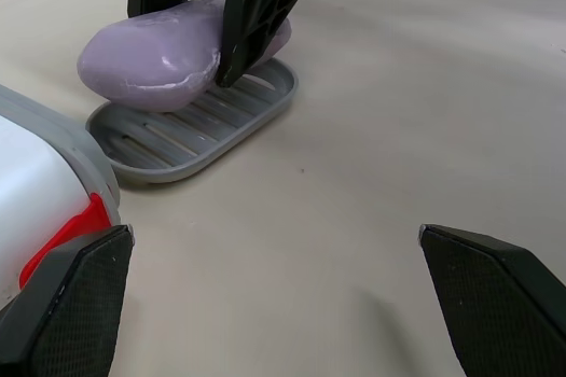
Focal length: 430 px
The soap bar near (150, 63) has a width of 1.9 inches.
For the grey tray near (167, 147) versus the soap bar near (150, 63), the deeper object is the grey tray.
